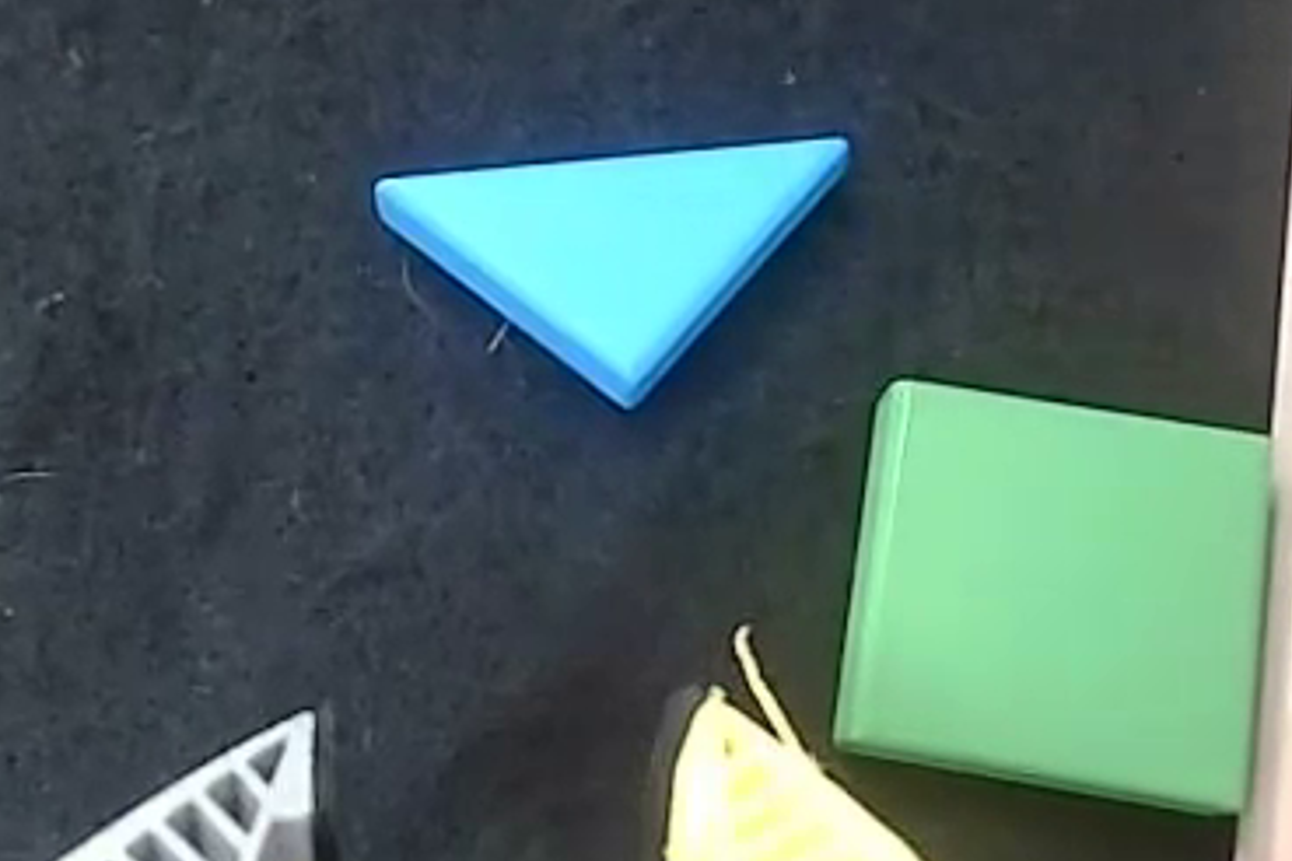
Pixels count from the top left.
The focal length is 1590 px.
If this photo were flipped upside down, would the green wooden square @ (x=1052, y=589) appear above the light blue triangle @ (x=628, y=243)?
yes
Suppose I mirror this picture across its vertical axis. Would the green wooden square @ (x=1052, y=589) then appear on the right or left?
left
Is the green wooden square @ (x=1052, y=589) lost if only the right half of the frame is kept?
no
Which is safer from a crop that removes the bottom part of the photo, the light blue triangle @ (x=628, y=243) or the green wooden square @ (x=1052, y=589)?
the light blue triangle
